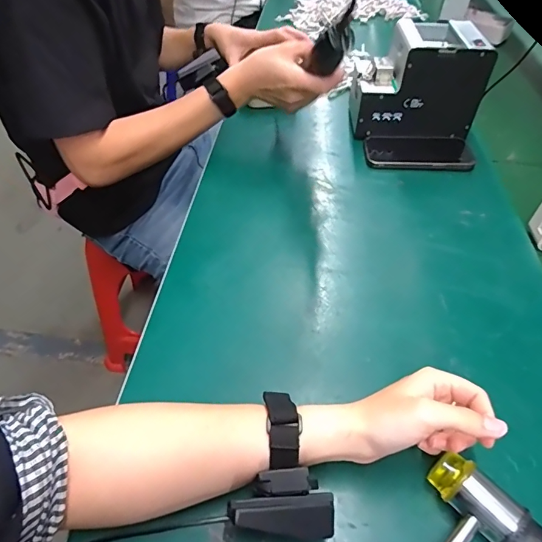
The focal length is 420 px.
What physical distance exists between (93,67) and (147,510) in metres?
0.546

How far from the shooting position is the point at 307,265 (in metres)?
0.505

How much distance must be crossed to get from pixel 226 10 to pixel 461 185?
1.210 metres

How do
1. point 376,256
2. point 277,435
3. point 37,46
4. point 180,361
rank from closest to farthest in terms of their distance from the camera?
point 277,435 → point 180,361 → point 376,256 → point 37,46

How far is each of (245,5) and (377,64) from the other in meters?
1.013

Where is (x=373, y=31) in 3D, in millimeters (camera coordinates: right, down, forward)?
(266, -623, 1091)

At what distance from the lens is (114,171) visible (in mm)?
629

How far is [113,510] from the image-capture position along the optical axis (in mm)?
284

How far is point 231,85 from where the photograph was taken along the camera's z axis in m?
0.608

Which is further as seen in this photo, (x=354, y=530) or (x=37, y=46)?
(x=37, y=46)

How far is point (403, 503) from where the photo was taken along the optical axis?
327mm

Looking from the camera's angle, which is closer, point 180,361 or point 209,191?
point 180,361

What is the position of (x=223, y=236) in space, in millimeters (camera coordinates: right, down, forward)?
(-60, -44, 532)

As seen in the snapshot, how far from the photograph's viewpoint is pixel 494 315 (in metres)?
0.445

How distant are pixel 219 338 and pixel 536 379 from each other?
0.310 m

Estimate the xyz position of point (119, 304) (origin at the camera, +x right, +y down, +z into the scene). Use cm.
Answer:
(-32.2, 7.0, 89.2)

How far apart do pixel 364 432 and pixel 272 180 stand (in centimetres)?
40.2

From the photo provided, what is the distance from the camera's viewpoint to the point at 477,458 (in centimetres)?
35.1

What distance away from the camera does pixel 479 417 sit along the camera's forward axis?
289 millimetres

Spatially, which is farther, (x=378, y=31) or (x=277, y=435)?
(x=378, y=31)

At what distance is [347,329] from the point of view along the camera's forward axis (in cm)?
44.1

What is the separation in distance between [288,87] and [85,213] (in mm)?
474

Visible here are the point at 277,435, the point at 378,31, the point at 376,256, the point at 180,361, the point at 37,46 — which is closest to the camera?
the point at 277,435
